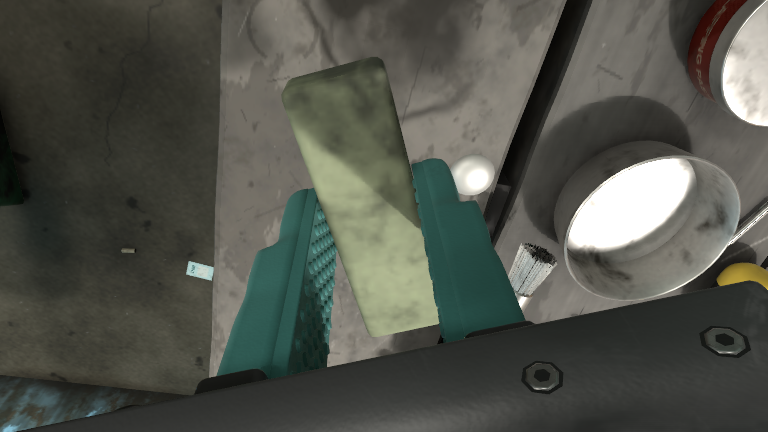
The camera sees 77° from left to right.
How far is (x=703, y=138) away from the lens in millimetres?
257

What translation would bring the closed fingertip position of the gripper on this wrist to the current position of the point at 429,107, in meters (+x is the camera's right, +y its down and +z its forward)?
(0.026, -0.050, 0.091)

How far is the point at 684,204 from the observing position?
27.5 cm

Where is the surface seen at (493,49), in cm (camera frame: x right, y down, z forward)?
(5.2, -7.9, 23.0)

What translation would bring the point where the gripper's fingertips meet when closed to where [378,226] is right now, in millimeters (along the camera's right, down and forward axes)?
(2, 8, -9)

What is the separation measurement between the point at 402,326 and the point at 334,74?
0.086 metres

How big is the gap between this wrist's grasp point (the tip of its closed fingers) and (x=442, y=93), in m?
0.109

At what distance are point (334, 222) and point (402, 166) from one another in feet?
0.086

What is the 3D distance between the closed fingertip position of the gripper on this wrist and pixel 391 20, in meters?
0.109

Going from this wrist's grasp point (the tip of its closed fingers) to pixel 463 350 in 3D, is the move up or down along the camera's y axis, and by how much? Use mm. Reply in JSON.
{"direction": "down", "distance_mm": 22}

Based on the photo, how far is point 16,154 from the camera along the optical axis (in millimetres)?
1093

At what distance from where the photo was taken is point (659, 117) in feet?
0.821

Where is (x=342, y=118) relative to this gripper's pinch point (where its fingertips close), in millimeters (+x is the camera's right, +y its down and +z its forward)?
(-7, -21, -26)

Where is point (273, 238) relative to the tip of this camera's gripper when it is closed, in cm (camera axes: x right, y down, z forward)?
(-6.0, 1.7, 12.8)

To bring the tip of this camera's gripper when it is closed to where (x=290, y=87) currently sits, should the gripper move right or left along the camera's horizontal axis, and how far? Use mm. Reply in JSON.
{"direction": "left", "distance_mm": 20}

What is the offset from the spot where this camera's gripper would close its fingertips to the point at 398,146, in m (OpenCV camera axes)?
(0.007, -0.014, -0.021)

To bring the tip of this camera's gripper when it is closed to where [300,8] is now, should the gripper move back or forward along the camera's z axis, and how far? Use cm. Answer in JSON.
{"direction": "forward", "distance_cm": 6.5}

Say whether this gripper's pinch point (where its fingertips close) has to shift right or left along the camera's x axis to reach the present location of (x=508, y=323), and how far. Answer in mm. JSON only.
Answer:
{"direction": "right", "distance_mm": 25}

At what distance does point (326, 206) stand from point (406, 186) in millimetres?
24

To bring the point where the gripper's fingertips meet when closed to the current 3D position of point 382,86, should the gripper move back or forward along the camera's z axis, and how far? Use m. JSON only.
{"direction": "back", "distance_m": 0.030}
